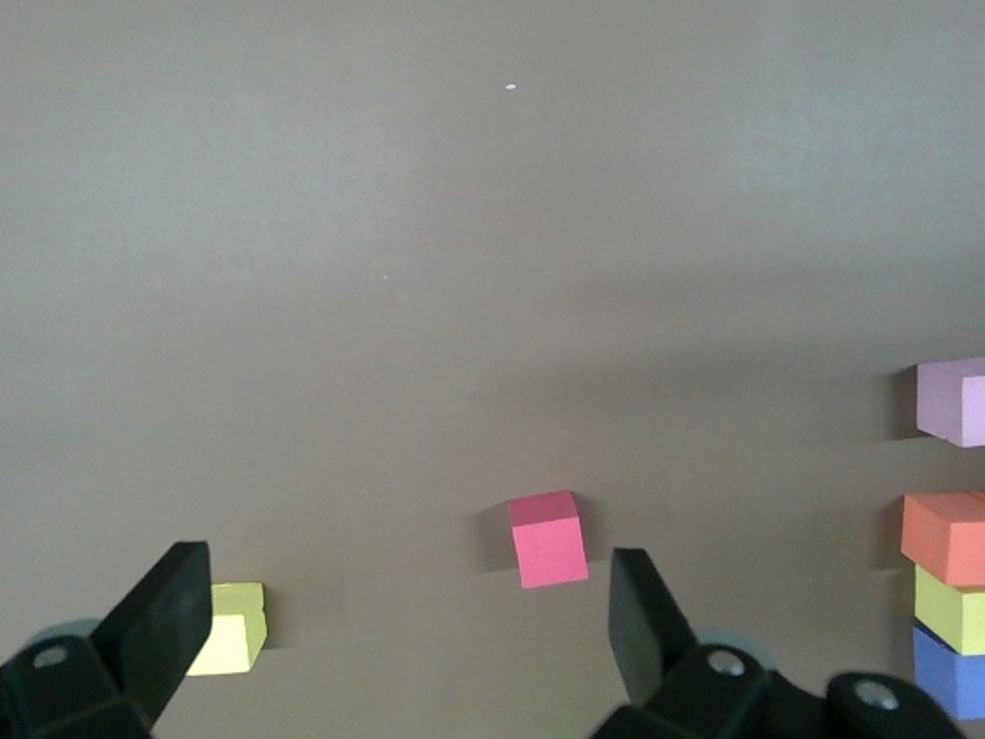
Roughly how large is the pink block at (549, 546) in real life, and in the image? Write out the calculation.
Actual size: about 7.9 cm
Endpoints: (541, 496), (555, 584)
Size in pixels = sqrt((555 - 541)^2 + (584 - 496)^2) = 89 px
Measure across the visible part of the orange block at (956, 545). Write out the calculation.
Actual size: about 8.5 cm
Endpoints: (956, 494), (956, 585)
Size in pixels = 585 - 494 = 91 px
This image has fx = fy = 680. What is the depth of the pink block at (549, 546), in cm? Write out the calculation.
Depth = focal length * actual size / size in pixels = 680 * 7.9 / 89 = 60.4 cm
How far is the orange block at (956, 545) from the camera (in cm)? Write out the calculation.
Depth = focal length * actual size / size in pixels = 680 * 8.5 / 91 = 63.5 cm
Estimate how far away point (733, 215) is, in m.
0.614
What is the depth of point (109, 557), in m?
0.674
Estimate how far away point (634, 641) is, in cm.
13.1
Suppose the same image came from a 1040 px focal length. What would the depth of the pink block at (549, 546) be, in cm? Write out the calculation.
Depth = focal length * actual size / size in pixels = 1040 * 7.9 / 89 = 92.3 cm
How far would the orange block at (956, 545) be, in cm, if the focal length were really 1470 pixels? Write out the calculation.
Depth = focal length * actual size / size in pixels = 1470 * 8.5 / 91 = 137.3 cm
